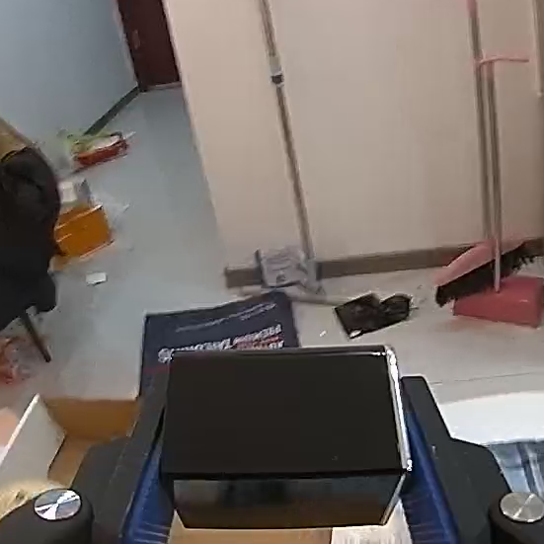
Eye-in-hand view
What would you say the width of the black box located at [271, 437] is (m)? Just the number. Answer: 0.041
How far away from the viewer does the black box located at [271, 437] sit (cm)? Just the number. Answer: 9.8
